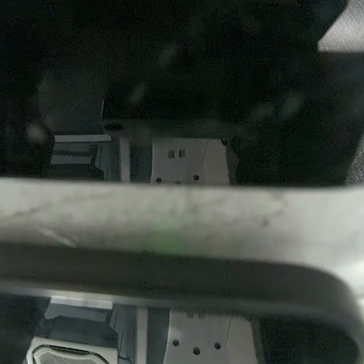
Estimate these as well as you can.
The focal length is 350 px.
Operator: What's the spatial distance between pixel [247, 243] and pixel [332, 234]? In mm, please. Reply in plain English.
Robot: The Euclidean distance from pixel [247, 243] to pixel [332, 234] measures 13 millimetres.
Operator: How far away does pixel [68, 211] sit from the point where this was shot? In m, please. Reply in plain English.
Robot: The distance between the lens and pixel [68, 211] is 0.052 metres.
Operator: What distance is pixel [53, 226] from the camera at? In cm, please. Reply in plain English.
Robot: The distance between the lens and pixel [53, 226] is 5.4 centimetres.
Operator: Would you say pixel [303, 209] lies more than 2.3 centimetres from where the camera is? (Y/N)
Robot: Y
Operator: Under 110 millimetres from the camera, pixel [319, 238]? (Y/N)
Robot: Y
